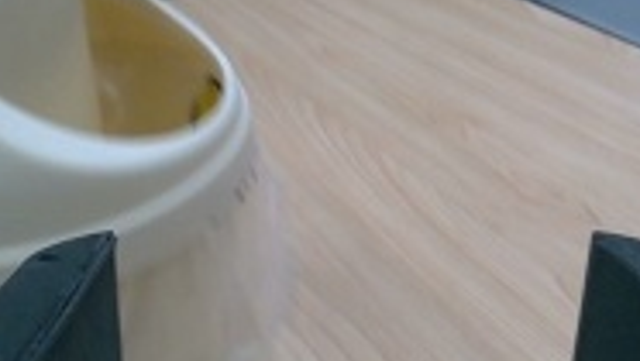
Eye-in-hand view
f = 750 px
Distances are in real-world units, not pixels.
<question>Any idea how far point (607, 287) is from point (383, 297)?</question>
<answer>~10.3 inches</answer>
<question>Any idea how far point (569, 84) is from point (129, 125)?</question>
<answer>~13.5 inches</answer>
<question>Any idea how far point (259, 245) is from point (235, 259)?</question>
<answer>~0.8 inches</answer>
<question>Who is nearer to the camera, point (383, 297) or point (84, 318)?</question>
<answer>point (84, 318)</answer>
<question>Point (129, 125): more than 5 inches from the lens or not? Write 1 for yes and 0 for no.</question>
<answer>1</answer>
